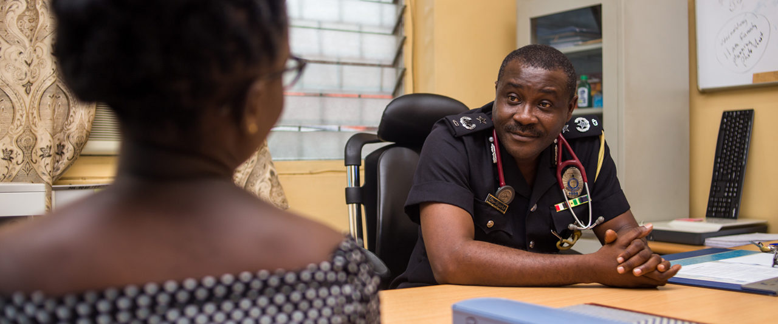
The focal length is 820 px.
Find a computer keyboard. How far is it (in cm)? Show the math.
Position in the image: (730, 164)
Opposite edges: (720, 218), (739, 110)
Apparent size = sqrt((739 - 720)^2 + (218 - 110)^2) = 110 px
True size: about 32.3 cm
Distance = focal length * true size / apparent size = 820 * 32.3 / 110 = 240.8 cm
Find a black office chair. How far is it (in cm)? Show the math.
Position in the image: (391, 176)
Opposite edges: (383, 285), (413, 93)
Apparent size = sqrt((413 - 383)^2 + (285 - 93)^2) = 194 px
True size: about 47.5 cm
Distance = focal length * true size / apparent size = 820 * 47.5 / 194 = 200.8 cm
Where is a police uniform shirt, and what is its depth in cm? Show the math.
Position in the image: (478, 177)
Opposite edges: (408, 196), (617, 180)
Apparent size = sqrt((617 - 408)^2 + (196 - 180)^2) = 210 px
True size: about 46.1 cm
Distance = focal length * true size / apparent size = 820 * 46.1 / 210 = 180.0 cm
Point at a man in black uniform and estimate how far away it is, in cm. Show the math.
Position in the image: (536, 204)
Opposite edges: (445, 118), (653, 286)
Apparent size = sqrt((653 - 445)^2 + (286 - 118)^2) = 267 px
True size: about 57.2 cm
Distance = focal length * true size / apparent size = 820 * 57.2 / 267 = 175.7 cm
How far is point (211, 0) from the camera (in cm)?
82.6
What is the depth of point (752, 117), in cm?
240.4
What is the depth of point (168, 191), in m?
0.847
